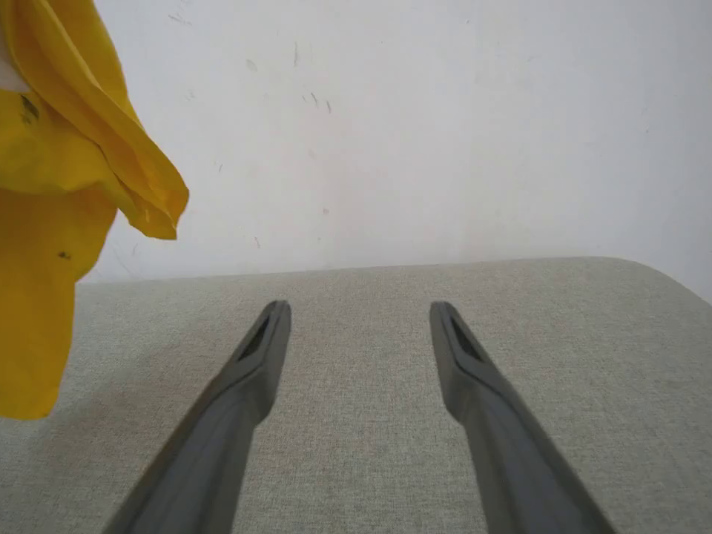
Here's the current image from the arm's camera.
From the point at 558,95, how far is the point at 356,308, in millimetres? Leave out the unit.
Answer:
397
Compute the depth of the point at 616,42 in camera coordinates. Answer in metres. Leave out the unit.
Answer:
0.442
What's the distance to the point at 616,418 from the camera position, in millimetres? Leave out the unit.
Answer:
241
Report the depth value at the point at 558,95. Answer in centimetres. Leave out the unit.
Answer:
47.8
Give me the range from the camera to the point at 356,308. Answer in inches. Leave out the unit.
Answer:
14.9
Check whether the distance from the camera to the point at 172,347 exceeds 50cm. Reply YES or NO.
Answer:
NO
